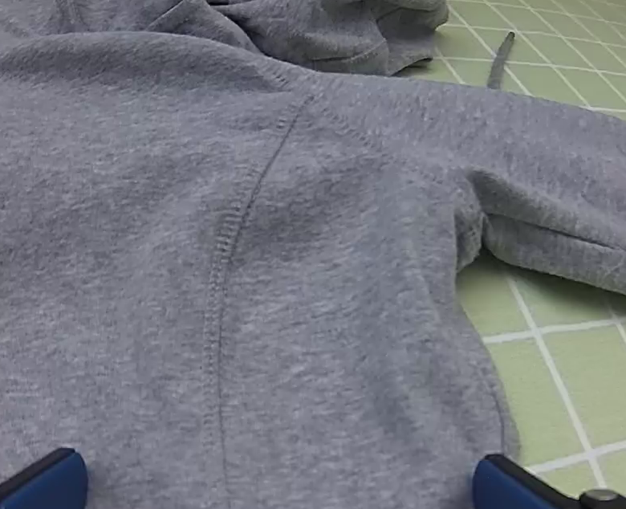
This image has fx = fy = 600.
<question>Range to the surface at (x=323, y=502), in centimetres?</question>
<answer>Approximately 14 centimetres.</answer>
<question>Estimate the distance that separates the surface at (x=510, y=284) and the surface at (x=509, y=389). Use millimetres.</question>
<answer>It's about 45 millimetres.</answer>
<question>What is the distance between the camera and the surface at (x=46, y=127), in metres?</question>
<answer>Close to 0.20 metres.</answer>
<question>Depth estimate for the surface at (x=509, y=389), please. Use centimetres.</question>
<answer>It's about 18 centimetres away.</answer>
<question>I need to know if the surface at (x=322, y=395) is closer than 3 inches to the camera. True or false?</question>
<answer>false</answer>
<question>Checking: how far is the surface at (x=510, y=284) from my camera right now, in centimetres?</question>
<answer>21 centimetres.</answer>
